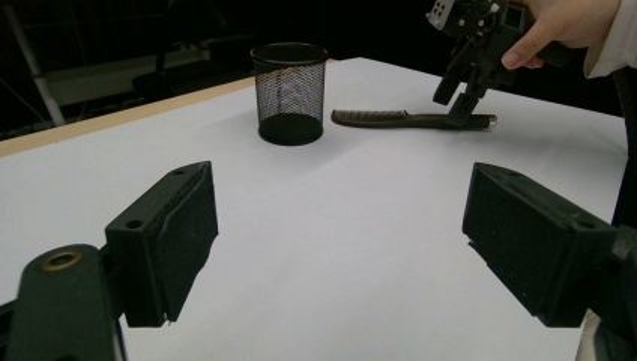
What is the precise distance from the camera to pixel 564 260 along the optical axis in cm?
7.1

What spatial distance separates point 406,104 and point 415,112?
0.092 ft

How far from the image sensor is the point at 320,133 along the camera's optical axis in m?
0.413

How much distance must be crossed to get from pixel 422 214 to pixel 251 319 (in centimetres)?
17.5

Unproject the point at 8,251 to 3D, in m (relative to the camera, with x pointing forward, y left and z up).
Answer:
(0.243, 0.233, -0.053)

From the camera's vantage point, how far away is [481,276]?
242mm

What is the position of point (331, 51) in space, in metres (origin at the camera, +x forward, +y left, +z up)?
(1.543, -0.061, 0.610)

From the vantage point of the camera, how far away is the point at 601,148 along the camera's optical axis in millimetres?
419

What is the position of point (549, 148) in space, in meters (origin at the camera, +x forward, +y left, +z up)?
(0.413, -0.295, 0.042)

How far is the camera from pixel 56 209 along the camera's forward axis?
28.4 cm

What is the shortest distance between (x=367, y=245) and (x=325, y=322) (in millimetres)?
77

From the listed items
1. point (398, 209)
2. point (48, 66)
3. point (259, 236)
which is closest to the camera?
point (259, 236)

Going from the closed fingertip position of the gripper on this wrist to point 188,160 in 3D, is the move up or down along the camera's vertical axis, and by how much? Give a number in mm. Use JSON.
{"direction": "up", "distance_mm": 25}

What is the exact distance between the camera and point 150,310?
0.239ft

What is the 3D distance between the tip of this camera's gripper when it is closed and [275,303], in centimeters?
13.7

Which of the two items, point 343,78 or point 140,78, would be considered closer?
point 343,78

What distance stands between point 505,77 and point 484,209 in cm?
34.4

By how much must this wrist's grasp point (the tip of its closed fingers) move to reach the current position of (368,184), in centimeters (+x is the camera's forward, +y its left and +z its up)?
(22.2, -4.2, -0.2)

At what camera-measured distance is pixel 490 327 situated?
207 millimetres

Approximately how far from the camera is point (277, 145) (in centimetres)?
39.5

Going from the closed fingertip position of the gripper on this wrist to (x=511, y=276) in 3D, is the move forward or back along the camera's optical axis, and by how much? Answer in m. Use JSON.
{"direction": "back", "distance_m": 0.025}

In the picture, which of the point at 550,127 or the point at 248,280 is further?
the point at 550,127

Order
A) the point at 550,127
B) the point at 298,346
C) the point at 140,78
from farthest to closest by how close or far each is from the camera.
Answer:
1. the point at 140,78
2. the point at 550,127
3. the point at 298,346

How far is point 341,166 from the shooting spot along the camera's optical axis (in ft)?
1.181

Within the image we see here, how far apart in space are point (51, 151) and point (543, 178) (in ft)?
1.805

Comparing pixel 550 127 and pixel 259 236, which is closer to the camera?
pixel 259 236

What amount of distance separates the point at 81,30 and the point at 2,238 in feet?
5.645
